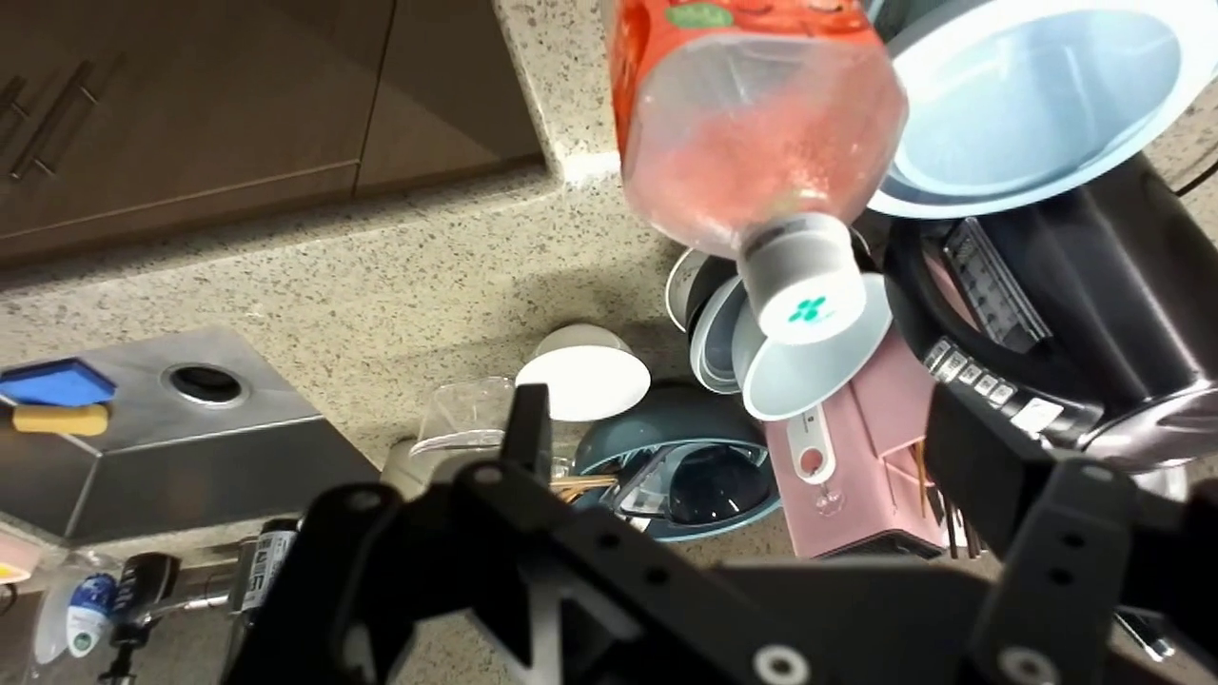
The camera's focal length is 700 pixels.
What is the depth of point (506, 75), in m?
0.680
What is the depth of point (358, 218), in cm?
56.6
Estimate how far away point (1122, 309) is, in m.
0.444
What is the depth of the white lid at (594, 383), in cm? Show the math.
Real size ~ 12.5 cm
Endpoints: (517, 383), (649, 383)
Size in pixels = 649 - 517 = 132 px
Distance = focal length * real size / size in pixels = 700 * 12.5 / 132 = 66.3 cm
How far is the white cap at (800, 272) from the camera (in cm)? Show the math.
Real size ~ 3.6 cm
Endpoints: (786, 219), (818, 340)
Size in pixels = sqrt((818 - 786)**2 + (340 - 219)**2) = 125 px
Distance = focal length * real size / size in pixels = 700 * 3.6 / 125 = 20.2 cm
